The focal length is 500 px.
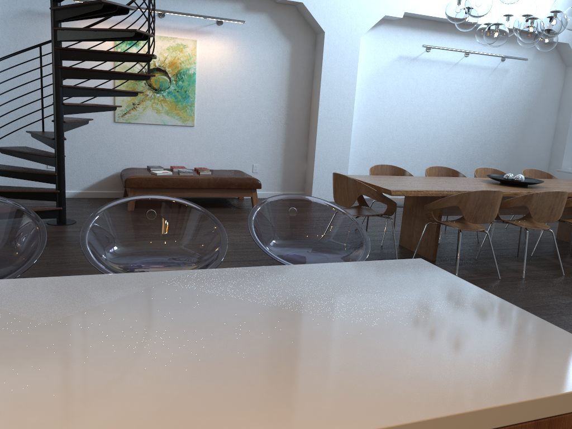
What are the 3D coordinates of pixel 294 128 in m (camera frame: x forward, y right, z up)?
(7.77, 0.14, 1.35)

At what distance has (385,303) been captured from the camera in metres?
1.46

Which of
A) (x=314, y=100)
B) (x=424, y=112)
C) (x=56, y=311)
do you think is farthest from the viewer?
(x=424, y=112)

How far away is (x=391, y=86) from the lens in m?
8.20

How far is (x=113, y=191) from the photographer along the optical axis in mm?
7026

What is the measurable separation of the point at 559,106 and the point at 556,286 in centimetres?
644

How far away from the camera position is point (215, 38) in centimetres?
706

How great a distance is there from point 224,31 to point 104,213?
5.81 metres

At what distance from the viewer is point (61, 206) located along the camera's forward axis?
5.41 m

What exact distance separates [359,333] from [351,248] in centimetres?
94

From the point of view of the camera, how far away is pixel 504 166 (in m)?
9.42

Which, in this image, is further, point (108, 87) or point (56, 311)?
point (108, 87)

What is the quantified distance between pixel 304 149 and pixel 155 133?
2.33m

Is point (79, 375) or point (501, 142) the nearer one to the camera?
point (79, 375)

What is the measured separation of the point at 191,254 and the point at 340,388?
112 cm

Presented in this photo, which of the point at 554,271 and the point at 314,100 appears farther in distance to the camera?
the point at 314,100

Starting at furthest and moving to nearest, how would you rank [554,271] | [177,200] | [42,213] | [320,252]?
1. [42,213]
2. [554,271]
3. [320,252]
4. [177,200]

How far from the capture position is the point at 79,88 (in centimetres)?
533

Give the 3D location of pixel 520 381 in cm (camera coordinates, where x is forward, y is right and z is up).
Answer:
(106, 50, -36)

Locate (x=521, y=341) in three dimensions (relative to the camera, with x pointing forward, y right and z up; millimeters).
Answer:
(1262, 600, -324)

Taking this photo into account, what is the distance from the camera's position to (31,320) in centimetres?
119

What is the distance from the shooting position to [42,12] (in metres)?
6.25

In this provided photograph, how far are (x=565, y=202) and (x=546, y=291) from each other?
96 cm
